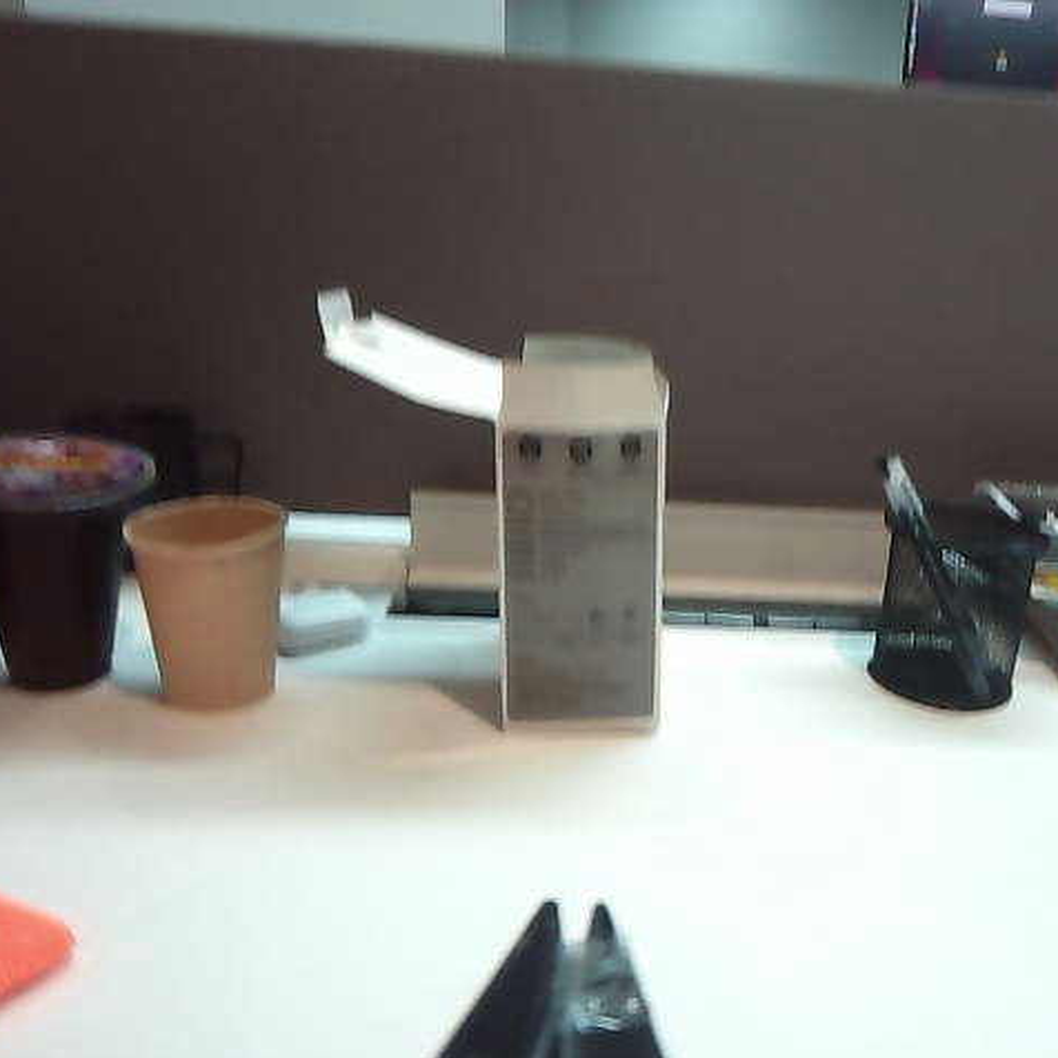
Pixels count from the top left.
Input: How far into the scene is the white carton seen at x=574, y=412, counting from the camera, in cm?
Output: 45.6 cm
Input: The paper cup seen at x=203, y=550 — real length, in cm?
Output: 11.0 cm
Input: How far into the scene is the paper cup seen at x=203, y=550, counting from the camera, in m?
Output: 0.474 m
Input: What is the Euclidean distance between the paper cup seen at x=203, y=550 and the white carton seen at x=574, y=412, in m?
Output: 0.187 m
